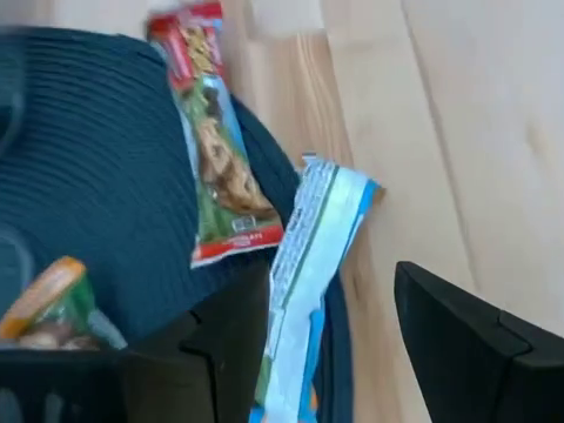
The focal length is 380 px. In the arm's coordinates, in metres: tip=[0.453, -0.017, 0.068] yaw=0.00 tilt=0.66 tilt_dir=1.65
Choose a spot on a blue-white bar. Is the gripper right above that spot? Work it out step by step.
Blue-white bar: at (315, 254)
Going straight down, the gripper lands at: (332, 302)
Gap right in the image: about -0.006 m
Gap up in the image: about 0.016 m
Image right, in the arm's axes = (cos(yaw), sin(yaw)) = (cos(0.00), sin(0.00)) = (1.000, 0.000)
Image up, in the arm's axes = (-sin(yaw), cos(yaw)) = (0.000, 1.000)
Move = gap right * image right + gap up * image up = -0.006 * (1.000, 0.000) + 0.016 * (0.000, 1.000) = (-0.006, 0.016) m
Goal = tip + move = (0.453, -0.017) + (-0.006, 0.016) = (0.447, -0.001) m
Length of the move = sqrt((-0.006)^2 + 0.016^2) = 0.017 m
Lined up (within 0.02 m)? 0.017 < 0.02, so yes
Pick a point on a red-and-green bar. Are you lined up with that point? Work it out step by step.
Red-and-green bar: at (215, 153)
Going straight down, the gripper lands at: (332, 302)
Gap right in the image: about -0.050 m
Gap up in the image: about 0.063 m
Image right, in the arm's axes = (cos(yaw), sin(yaw)) = (cos(0.00), sin(0.00)) = (1.000, 0.000)
Image up, in the arm's axes = (-sin(yaw), cos(yaw)) = (0.000, 1.000)
Move = gap right * image right + gap up * image up = -0.050 * (1.000, 0.000) + 0.063 * (0.000, 1.000) = (-0.050, 0.063) m
Goal = tip + move = (0.453, -0.017) + (-0.050, 0.063) = (0.403, 0.046) m
Length of the move = sqrt((-0.050)^2 + 0.063^2) = 0.080 m
Lined up (within 0.02 m)? 0.080 >= 0.02, so no
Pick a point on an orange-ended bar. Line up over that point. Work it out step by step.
Orange-ended bar: at (48, 299)
Going straight down, the gripper lands at: (332, 302)
Gap right in the image: about -0.119 m
Gap up in the image: about 0.000 m
Image right, in the arm's axes = (cos(yaw), sin(yaw)) = (cos(0.00), sin(0.00)) = (1.000, 0.000)
Image up, in the arm's axes = (-sin(yaw), cos(yaw)) = (0.000, 1.000)
Move = gap right * image right + gap up * image up = -0.119 * (1.000, 0.000) + 0.000 * (0.000, 1.000) = (-0.119, 0.000) m
Goal = tip + move = (0.453, -0.017) + (-0.119, 0.000) = (0.334, -0.017) m
Length of the move = sqrt((-0.119)^2 + 0.000^2) = 0.119 m
Lined up before moving (within 0.02 m)? 0.119 >= 0.02, so no
